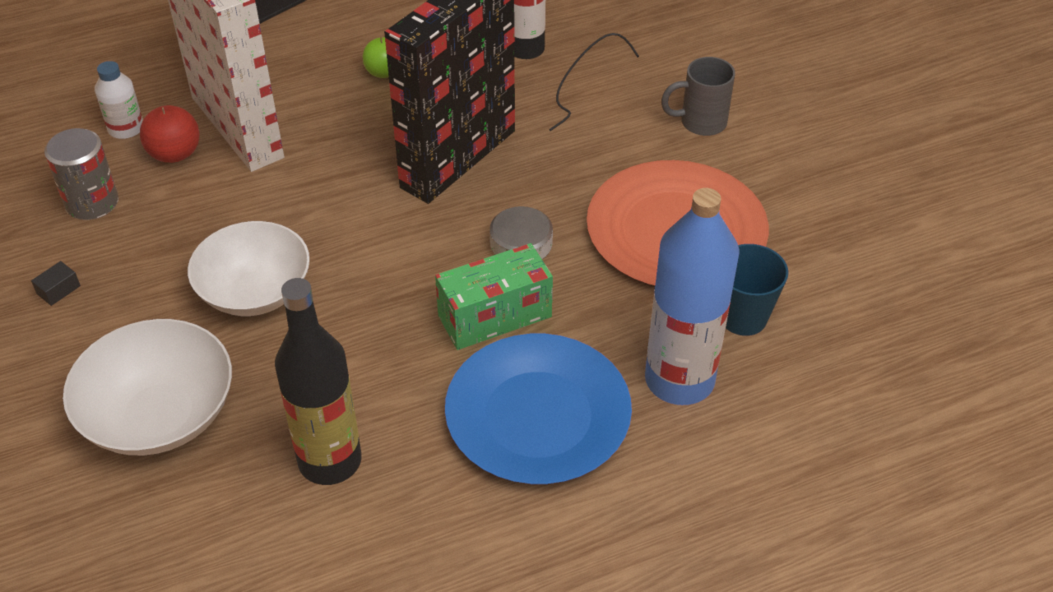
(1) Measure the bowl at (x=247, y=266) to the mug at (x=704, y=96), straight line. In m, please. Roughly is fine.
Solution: 0.7 metres
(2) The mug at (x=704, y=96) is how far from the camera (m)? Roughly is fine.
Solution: 1.8 metres
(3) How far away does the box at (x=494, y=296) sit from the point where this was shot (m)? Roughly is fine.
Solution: 1.6 metres
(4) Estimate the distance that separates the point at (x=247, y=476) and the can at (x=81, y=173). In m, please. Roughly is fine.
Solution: 0.5 metres
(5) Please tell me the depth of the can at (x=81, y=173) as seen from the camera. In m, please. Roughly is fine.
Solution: 1.7 metres
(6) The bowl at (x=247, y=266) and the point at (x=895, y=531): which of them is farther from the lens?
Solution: the bowl at (x=247, y=266)
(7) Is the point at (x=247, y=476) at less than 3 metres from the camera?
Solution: yes
